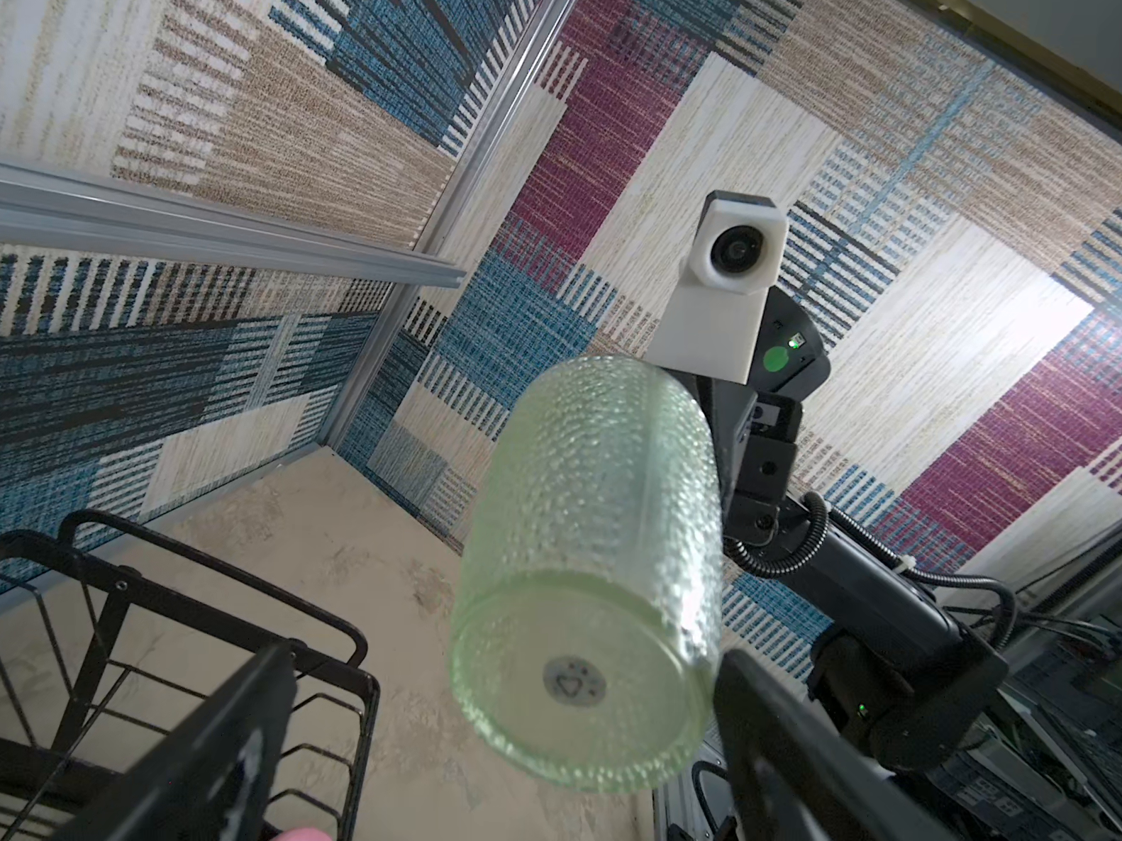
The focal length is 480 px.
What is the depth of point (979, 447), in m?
0.645
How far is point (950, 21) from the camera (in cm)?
59.0
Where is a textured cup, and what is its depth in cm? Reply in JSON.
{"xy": [583, 650], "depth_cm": 8.9}
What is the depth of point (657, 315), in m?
0.716
